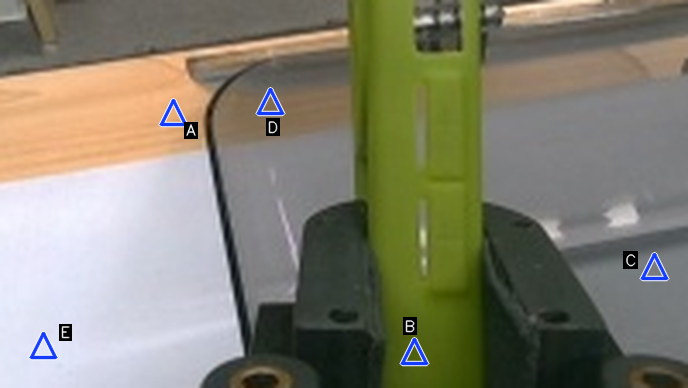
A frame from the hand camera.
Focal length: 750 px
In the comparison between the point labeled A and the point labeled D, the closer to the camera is the point labeled D.
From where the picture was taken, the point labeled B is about 9.2 centimeters away.
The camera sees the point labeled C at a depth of 26.1 centimeters.
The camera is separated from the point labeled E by 23.9 centimeters.
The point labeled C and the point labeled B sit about 19.8 centimeters from each other.
